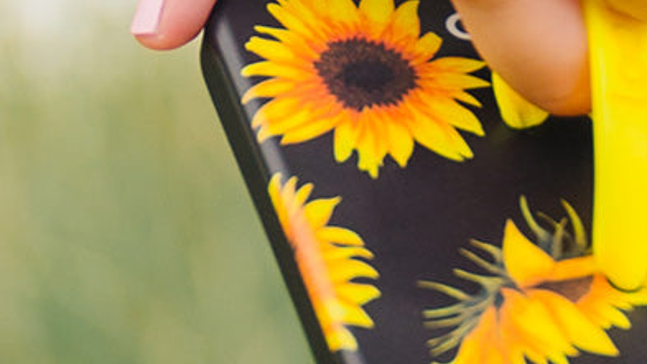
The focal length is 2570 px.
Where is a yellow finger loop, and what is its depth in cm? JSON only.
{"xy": [629, 144], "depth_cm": 35.4}
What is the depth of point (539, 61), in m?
0.342
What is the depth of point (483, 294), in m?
0.367
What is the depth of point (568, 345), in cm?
36.3
